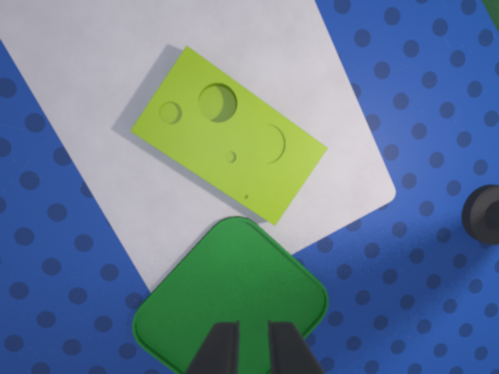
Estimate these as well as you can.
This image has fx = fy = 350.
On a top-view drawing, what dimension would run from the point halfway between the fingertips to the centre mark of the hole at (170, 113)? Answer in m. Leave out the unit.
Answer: 0.11
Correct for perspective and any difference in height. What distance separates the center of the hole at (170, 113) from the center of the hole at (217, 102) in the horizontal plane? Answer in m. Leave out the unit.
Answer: 0.06
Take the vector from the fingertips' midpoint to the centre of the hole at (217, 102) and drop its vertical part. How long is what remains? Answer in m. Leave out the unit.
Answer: 0.11
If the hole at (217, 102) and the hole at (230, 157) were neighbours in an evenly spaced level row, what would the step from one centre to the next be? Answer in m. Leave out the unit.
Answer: 0.07
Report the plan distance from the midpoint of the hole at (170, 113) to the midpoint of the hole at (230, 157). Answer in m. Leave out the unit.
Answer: 0.09
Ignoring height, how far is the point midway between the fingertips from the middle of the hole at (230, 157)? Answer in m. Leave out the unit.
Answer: 0.04
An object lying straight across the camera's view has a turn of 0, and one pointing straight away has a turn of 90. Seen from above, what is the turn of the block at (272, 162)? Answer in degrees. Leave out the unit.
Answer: 34
